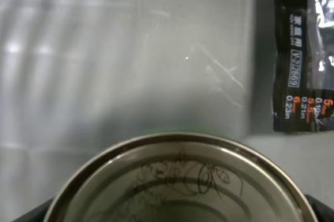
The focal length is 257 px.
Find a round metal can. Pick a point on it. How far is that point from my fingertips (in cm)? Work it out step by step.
Where the fingertips would meet: pixel (180, 209), depth ≈ 9.5 cm
Round metal can: pixel (182, 198), depth ≈ 6.7 cm
Ahead = object depth − fingertip depth = 6.7 − 9.5 = -2.8 cm
Right of the fingertips ≈ 0.1 cm
Down from the fingertips ≈ -1.3 cm
Distance = √(ahead² + right² + down²) = √((-2.8)² + 0.1² + (-1.3)²) = 3.1 cm
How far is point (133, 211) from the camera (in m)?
0.068
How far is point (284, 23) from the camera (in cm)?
8.0
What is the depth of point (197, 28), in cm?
9.6
